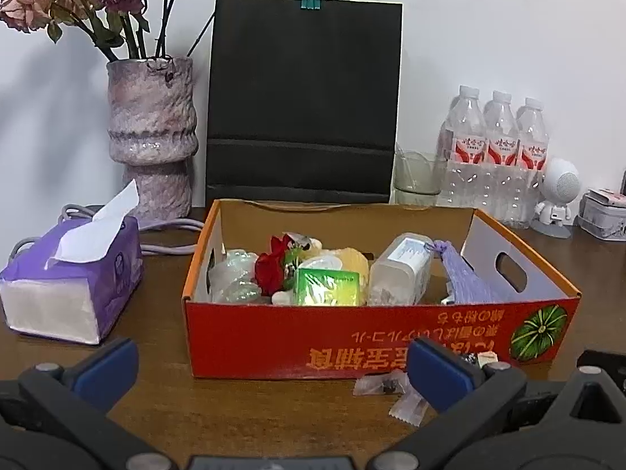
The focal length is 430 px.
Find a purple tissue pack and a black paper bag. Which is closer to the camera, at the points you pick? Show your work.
Purple tissue pack: at (72, 287), depth ≈ 30.8 cm
Black paper bag: at (300, 101), depth ≈ 52.8 cm
Compare the depths: 30.8 < 52.8
Closer: purple tissue pack
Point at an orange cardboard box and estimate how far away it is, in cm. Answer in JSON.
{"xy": [333, 337], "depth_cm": 28.5}
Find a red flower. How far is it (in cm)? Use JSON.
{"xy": [271, 268], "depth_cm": 34.3}
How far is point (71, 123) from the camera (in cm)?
65.3
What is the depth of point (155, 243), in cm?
53.1
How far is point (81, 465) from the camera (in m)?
0.05
